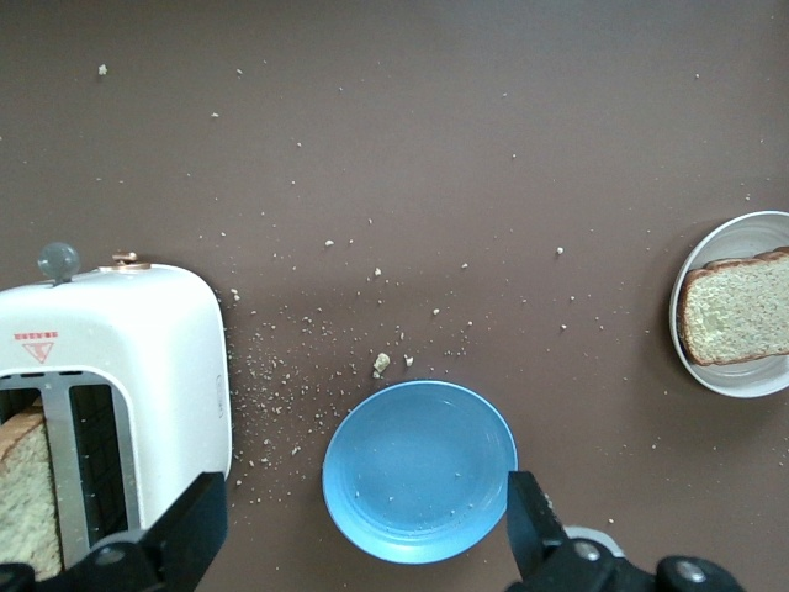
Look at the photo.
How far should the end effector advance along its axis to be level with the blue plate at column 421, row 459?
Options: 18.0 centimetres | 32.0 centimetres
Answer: 32.0 centimetres
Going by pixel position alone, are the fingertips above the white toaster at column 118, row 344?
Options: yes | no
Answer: no
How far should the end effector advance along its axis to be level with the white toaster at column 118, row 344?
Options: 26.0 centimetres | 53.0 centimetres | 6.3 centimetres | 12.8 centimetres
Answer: 12.8 centimetres
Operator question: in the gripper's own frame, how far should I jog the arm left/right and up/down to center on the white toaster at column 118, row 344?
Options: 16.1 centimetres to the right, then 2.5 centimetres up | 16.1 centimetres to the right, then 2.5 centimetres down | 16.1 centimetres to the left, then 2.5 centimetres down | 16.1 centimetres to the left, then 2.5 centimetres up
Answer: 16.1 centimetres to the left, then 2.5 centimetres up
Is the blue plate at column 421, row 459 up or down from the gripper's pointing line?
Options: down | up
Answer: down
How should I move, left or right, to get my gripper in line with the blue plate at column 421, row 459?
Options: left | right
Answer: right
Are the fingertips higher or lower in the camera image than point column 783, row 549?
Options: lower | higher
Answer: higher
